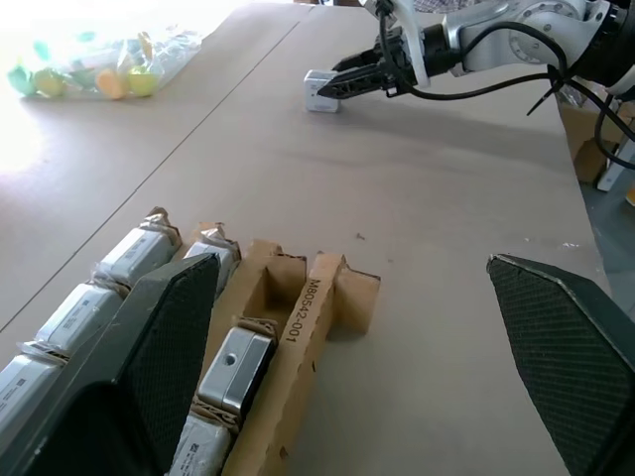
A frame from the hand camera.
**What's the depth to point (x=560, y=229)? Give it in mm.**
About 303 millimetres.

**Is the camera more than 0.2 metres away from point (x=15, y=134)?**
Yes.

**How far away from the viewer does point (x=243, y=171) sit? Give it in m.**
About 0.364 metres.

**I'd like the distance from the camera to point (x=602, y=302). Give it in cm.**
About 7.0 centimetres.

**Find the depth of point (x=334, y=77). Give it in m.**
About 0.400 metres.

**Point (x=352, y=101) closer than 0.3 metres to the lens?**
No.

